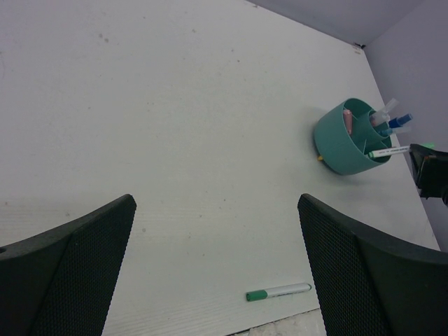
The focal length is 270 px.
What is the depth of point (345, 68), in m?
0.795
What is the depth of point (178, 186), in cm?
40.7
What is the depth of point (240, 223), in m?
0.435
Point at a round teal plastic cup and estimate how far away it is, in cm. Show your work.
Position in the image: (344, 152)
Endpoints: (332, 110), (373, 167)
Size in the image = sqrt((373 - 332)**2 + (167 - 110)**2) = 70 px
Real size ~ 13.9 cm
Depth = focal length * real size / size in the image = 270 * 13.9 / 70 = 53.6 cm
